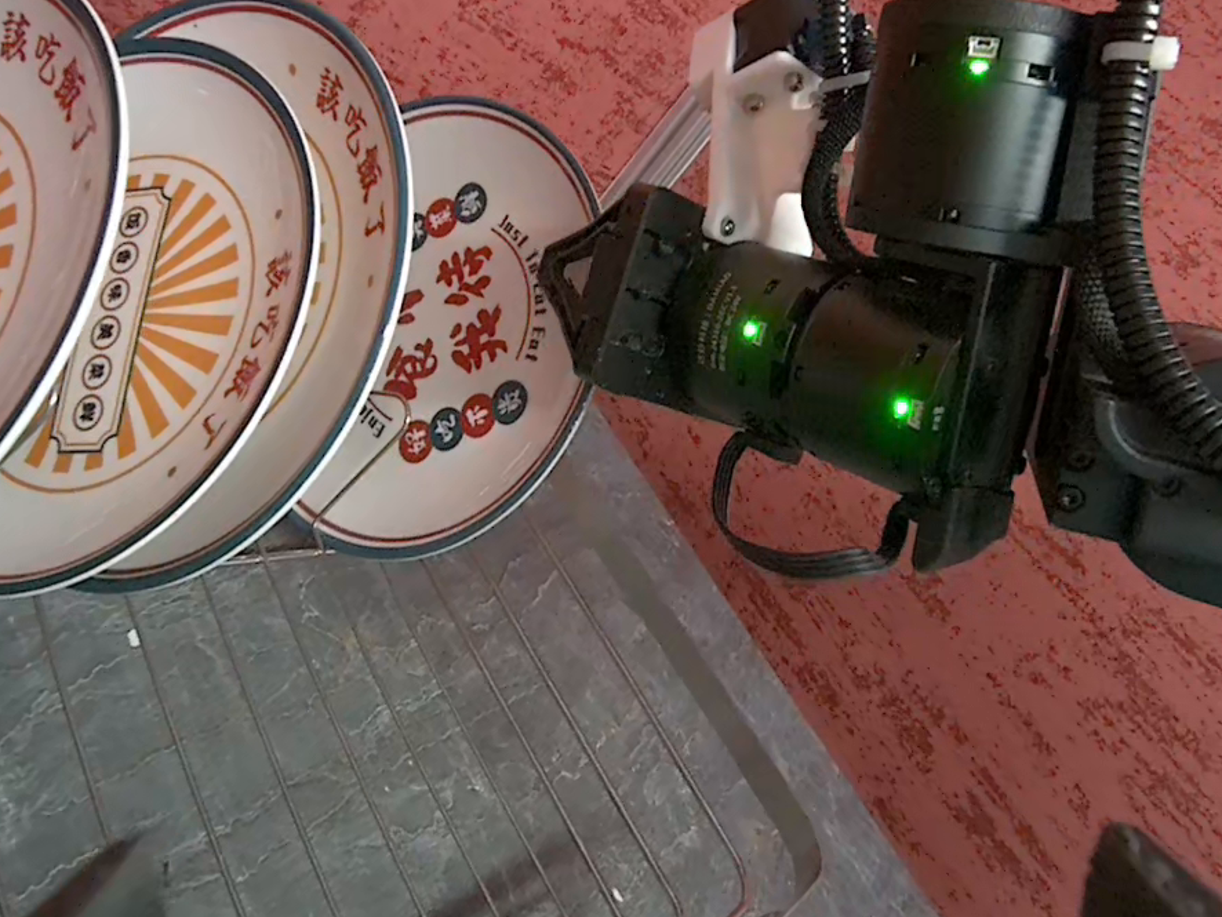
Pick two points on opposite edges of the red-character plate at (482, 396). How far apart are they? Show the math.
True size ≈ 18.2 cm
Edges: (416, 555), (532, 120)
Apparent size = √((532 - 416)² + (555 - 120)²) = 450 px
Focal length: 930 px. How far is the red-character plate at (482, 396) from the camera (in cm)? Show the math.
Depth = focal length × true size / apparent size = 930 × 18.2 / 450 = 37.6 cm
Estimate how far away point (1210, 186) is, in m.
0.632
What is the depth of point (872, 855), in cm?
59.3
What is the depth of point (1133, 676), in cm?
62.5
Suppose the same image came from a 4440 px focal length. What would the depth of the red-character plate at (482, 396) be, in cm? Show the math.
Depth = focal length × true size / apparent size = 4440 × 18.2 / 450 = 179.6 cm
